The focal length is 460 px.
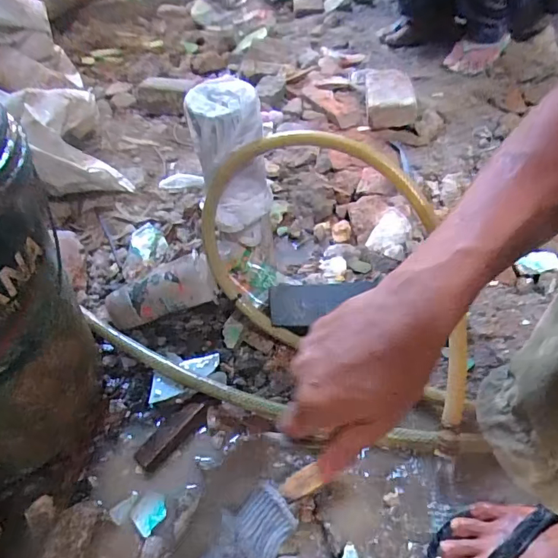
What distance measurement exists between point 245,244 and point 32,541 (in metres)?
0.479

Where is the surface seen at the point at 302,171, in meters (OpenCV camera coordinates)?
(0.052, -0.236, 1.013)

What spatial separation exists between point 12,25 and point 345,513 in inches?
45.88

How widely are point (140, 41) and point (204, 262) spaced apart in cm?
119.5

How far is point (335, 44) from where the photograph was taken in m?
1.471

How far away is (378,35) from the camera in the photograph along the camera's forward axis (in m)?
1.504

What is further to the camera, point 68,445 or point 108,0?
point 108,0

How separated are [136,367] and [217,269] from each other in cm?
18.6

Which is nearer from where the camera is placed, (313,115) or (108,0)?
(313,115)

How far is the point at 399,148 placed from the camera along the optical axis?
1054mm

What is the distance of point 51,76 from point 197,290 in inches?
28.77

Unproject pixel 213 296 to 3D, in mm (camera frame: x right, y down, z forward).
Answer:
(-99, 27, 697)

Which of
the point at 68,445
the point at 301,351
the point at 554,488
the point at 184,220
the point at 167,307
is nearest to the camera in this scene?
the point at 554,488

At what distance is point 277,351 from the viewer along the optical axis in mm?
688

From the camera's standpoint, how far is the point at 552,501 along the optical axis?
23.2 cm

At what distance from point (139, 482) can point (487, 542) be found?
399 millimetres

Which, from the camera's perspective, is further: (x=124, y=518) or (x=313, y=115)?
(x=313, y=115)

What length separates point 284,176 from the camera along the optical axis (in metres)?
1.009

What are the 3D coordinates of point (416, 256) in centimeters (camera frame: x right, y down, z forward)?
(9.6, -1.6, 32.2)

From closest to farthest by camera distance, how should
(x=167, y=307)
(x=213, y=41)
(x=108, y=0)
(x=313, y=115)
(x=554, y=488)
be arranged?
(x=554, y=488) < (x=167, y=307) < (x=313, y=115) < (x=213, y=41) < (x=108, y=0)

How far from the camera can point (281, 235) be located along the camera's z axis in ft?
3.023

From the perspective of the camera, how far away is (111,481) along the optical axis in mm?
571

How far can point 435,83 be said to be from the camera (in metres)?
1.257
